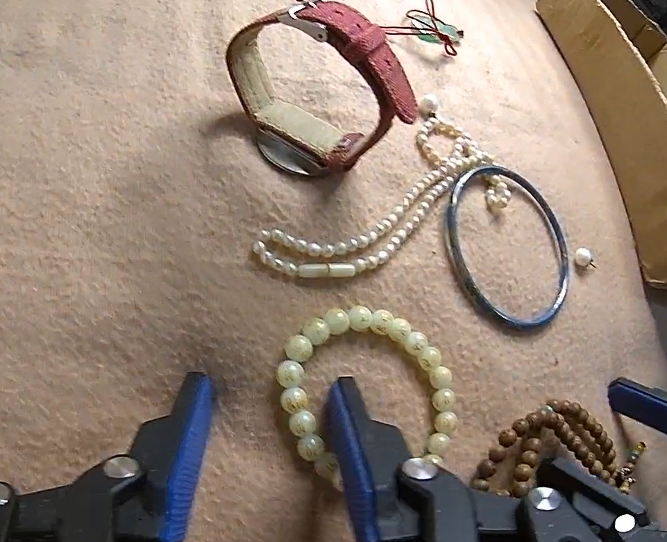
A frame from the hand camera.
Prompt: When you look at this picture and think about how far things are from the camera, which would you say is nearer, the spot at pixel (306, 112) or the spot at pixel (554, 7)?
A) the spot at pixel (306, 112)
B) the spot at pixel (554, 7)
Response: A

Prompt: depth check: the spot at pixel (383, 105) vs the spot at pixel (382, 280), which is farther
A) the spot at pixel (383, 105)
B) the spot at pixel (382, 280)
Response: B

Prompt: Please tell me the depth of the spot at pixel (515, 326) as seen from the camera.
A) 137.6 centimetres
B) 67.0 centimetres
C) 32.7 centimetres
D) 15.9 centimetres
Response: D

